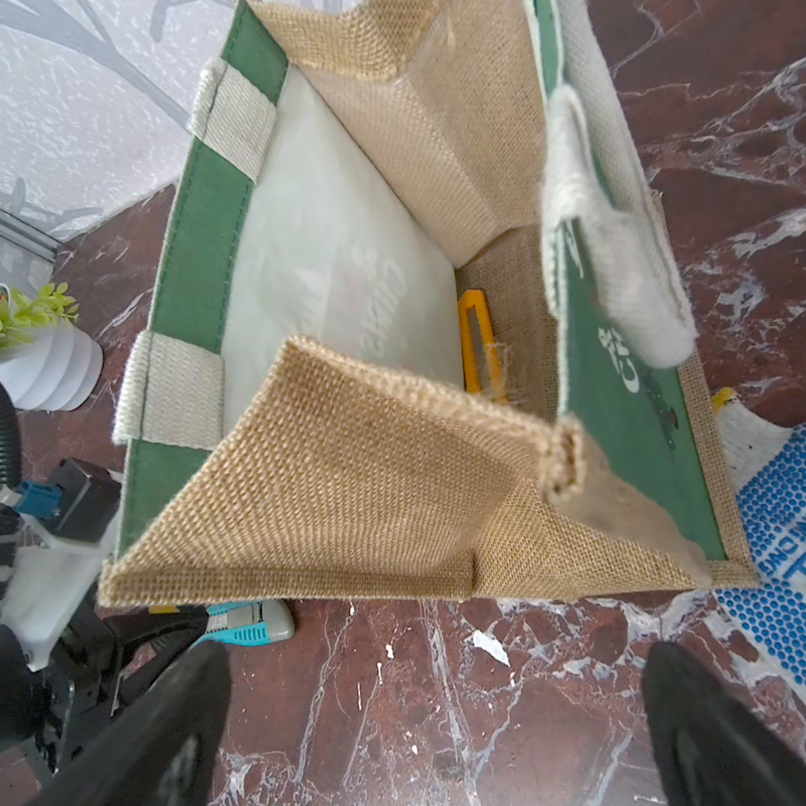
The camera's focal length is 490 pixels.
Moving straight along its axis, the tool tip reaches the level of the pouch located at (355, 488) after 8 centimeters.
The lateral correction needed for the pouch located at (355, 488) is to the left.
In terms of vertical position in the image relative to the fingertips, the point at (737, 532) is further up.
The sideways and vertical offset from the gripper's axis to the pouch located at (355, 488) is 3 centimeters to the left and 2 centimeters down.
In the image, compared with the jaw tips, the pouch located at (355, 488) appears higher.
